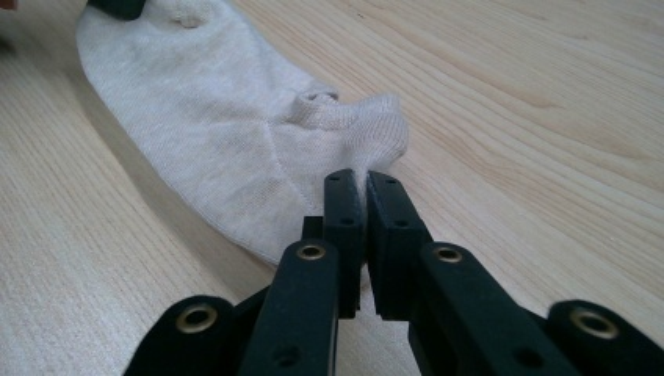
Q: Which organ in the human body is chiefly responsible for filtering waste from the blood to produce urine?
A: The kidney
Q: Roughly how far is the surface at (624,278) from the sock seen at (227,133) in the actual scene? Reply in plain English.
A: About 16.8 centimeters apart.
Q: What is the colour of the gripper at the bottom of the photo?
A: Black
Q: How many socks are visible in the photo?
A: There is one sock visible.
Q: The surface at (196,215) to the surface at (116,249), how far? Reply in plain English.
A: Looks like 3.1 centimeters.
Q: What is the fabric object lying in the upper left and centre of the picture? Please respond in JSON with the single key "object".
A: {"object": "sock"}
